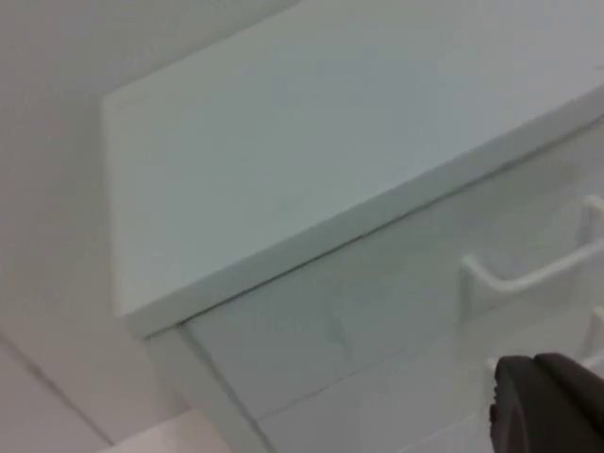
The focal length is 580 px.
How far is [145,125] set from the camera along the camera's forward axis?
1.185 ft

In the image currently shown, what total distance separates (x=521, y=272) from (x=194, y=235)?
15.3 cm

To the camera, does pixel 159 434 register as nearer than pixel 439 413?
No

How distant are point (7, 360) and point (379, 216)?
1.465 ft

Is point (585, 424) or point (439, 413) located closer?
point (585, 424)

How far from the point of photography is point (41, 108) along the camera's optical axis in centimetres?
42.3

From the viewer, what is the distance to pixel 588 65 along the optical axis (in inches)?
9.72

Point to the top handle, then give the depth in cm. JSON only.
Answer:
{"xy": [531, 279], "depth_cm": 27.7}

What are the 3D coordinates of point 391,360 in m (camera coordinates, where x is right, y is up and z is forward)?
(0.042, -0.061, 0.286)

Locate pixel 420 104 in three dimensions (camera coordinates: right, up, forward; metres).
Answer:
(0.053, 0.061, 0.268)

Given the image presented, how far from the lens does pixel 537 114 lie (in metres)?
0.234

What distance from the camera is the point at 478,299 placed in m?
0.279

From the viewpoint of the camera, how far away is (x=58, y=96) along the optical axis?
1.385 ft

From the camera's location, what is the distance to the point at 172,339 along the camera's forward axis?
23.8 cm

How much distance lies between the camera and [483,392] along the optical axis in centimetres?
32.3

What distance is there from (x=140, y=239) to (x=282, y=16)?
0.239m

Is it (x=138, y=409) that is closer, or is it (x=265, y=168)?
(x=265, y=168)

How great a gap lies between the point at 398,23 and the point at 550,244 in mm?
160
